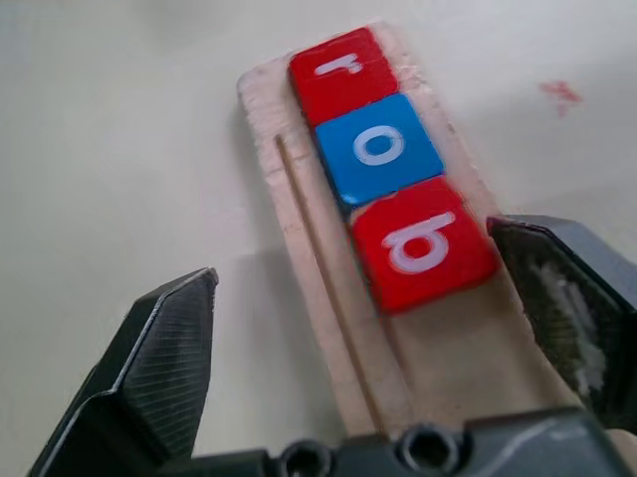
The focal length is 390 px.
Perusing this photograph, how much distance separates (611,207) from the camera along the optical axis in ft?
0.369

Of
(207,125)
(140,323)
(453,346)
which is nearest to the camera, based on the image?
(140,323)

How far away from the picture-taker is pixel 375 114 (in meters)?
0.116

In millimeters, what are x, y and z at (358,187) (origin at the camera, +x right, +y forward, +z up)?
(12, 108, 14)

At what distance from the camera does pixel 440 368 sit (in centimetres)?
9.6

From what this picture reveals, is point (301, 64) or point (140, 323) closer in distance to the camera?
point (140, 323)

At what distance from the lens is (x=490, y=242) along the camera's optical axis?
0.328 feet

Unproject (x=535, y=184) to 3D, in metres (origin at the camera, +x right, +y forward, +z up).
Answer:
(0.067, 0.118, 0.016)

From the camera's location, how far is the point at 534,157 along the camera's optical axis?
0.121 m

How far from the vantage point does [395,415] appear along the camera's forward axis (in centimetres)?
9.4

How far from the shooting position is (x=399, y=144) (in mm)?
111

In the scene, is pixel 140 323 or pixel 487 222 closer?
pixel 140 323

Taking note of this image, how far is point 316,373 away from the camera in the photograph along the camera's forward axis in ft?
0.349

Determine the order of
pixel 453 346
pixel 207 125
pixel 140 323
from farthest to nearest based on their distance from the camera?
pixel 207 125
pixel 453 346
pixel 140 323

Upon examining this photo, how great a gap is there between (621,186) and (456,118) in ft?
0.170

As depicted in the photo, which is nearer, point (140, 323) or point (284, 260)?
point (140, 323)

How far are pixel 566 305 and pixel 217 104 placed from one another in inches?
4.94

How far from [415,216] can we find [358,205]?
1.5 cm

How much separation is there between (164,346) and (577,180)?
12.2cm

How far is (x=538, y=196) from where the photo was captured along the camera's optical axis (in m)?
0.117

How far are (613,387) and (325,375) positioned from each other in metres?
0.063

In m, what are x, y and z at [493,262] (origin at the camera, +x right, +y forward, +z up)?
(0.045, 0.097, -0.006)
